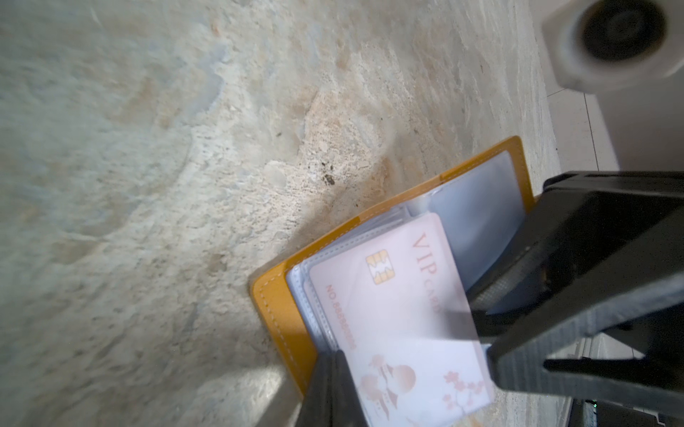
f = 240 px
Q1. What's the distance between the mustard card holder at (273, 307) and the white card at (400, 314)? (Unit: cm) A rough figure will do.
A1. Just about 5 cm.

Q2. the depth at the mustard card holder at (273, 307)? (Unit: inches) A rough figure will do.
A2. Roughly 3 in.

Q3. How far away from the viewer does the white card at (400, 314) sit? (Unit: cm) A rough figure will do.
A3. That's 9 cm.

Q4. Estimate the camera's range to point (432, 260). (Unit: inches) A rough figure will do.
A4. It's roughly 4 in from the lens.

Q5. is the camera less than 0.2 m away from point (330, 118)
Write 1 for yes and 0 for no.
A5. 1

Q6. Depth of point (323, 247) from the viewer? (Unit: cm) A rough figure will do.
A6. Maybe 10 cm.

